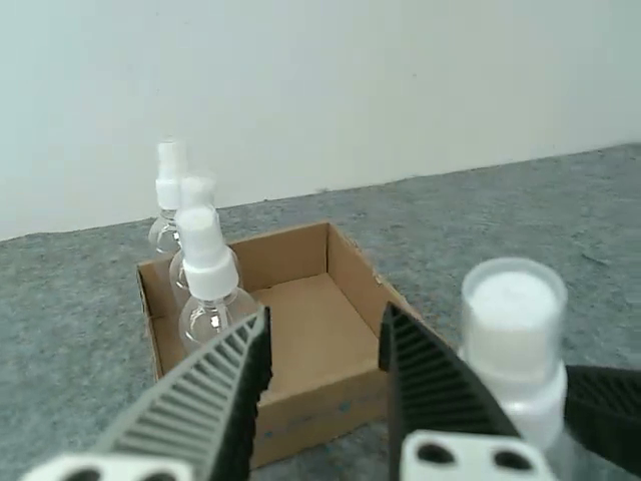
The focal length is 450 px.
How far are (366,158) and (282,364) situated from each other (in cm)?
31.1

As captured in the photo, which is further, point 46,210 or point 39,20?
point 46,210

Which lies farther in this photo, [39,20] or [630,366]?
[39,20]

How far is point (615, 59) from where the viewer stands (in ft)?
1.734

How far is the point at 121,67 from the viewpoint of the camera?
0.395m

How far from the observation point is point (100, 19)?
0.369 m

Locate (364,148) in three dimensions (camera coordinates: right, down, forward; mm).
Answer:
(51, -108, 513)

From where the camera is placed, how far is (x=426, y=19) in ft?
1.459

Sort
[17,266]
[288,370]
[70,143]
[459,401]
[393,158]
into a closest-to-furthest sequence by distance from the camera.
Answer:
1. [459,401]
2. [288,370]
3. [17,266]
4. [70,143]
5. [393,158]

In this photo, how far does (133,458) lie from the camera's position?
0.076 meters

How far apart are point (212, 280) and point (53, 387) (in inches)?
5.07

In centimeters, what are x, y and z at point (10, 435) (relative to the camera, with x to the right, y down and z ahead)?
(-16.0, 10.0, 23.3)

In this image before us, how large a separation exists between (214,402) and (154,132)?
15.67 inches

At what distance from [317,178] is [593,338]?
319 millimetres

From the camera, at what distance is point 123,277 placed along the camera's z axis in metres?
0.326

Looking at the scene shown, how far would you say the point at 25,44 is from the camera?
36.4 centimetres

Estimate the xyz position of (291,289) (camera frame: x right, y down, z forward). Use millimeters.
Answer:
(-20, 33, 330)

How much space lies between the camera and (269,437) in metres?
0.218

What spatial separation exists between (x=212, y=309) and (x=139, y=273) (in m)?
0.100

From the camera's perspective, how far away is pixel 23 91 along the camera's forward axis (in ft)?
1.260

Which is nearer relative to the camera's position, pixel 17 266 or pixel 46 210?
pixel 17 266

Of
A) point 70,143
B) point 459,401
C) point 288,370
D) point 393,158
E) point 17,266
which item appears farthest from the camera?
point 393,158

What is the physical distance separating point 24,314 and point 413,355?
0.293m
